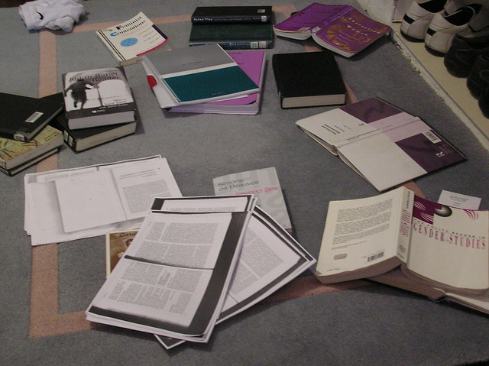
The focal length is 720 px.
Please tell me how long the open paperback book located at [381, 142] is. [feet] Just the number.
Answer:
1.2
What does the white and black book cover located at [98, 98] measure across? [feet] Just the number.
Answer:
0.5
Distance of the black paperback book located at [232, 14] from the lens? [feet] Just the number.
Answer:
6.3
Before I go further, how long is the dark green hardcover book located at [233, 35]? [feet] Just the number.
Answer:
0.7
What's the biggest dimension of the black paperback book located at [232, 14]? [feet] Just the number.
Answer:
0.7
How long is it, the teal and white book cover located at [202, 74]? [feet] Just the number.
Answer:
0.9
